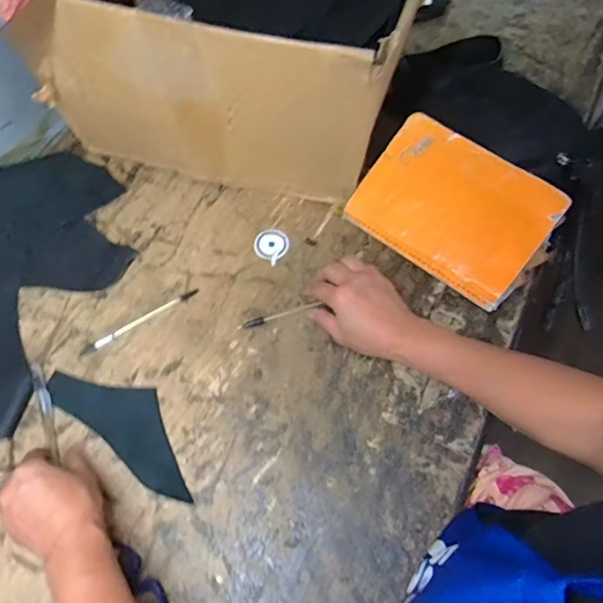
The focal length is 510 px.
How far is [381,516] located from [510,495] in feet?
0.466

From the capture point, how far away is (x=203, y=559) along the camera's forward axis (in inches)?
17.67

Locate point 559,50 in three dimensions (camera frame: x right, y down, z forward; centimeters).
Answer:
(36.0, -35.1, 70.7)

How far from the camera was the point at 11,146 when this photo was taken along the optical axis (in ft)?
2.079

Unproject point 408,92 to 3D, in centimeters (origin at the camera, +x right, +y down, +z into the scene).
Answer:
(13.7, -26.9, 64.9)

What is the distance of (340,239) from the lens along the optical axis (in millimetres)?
589

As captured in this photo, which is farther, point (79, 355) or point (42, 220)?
point (42, 220)

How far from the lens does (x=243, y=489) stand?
0.476 m

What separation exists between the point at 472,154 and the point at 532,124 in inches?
2.73

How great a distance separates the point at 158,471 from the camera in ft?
1.578

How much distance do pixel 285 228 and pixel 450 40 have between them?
1.307ft

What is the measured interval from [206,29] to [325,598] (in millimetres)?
482

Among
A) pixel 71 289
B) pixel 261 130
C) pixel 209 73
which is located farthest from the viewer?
pixel 71 289

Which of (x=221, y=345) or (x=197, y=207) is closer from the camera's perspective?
(x=221, y=345)

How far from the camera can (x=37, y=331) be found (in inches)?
21.64

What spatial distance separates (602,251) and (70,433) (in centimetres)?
139.8

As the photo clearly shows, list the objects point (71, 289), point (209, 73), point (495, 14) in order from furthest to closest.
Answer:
point (495, 14) > point (71, 289) > point (209, 73)

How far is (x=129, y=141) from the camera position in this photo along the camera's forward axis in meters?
0.594

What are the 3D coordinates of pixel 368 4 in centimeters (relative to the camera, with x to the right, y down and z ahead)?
(7.9, -34.7, 59.1)

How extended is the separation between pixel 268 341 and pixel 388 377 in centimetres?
13.1

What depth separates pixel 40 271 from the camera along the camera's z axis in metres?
0.581

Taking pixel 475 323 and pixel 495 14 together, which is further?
pixel 495 14

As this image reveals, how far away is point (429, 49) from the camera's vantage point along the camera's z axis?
0.725 metres
